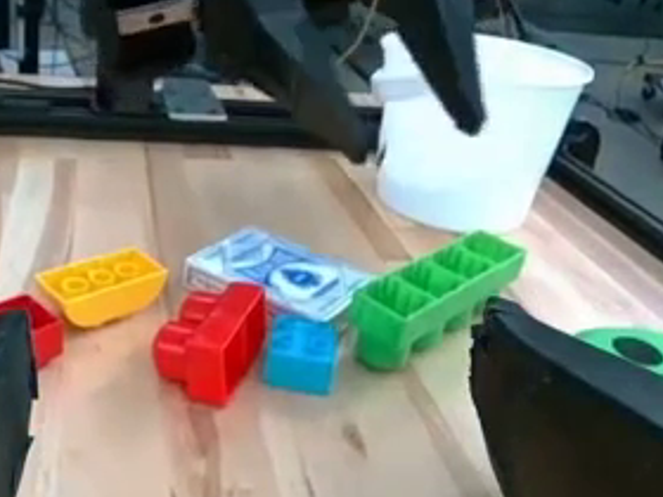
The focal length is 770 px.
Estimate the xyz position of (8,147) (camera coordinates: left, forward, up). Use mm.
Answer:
(259, 583, 81)

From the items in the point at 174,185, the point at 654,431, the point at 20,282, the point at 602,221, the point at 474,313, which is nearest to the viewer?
the point at 654,431

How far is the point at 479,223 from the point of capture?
57.2cm

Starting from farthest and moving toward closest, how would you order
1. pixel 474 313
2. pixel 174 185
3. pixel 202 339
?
pixel 174 185, pixel 474 313, pixel 202 339

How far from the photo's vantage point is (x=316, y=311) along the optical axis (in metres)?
0.405

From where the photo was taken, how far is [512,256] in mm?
463

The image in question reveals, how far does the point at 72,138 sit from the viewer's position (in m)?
0.620

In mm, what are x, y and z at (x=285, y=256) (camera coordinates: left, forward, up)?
(28, 453, -5)

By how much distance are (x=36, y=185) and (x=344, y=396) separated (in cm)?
28.7

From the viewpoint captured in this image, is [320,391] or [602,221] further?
[602,221]

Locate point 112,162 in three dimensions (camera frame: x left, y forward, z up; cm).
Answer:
(17.3, 58.7, 6.8)

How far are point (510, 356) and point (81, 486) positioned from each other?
24.3cm

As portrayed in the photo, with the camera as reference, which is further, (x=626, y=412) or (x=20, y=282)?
(x=20, y=282)

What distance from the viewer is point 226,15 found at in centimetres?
26.5

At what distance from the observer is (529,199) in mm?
588

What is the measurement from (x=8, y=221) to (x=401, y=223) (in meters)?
0.275

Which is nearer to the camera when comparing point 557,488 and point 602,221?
point 557,488

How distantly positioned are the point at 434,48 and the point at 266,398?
178 mm

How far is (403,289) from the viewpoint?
40.2 cm

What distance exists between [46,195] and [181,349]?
226 mm

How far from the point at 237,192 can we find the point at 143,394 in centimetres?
24.8

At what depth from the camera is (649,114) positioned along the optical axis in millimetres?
4039

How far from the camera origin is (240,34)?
0.269m
